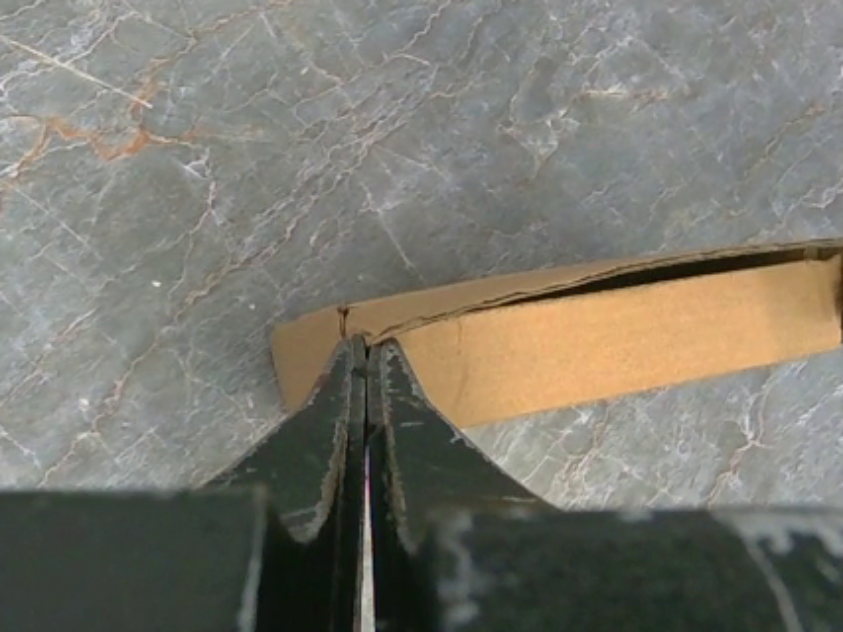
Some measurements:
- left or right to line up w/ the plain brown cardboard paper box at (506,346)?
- Right.
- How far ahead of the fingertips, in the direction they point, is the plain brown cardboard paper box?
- 7 millimetres.
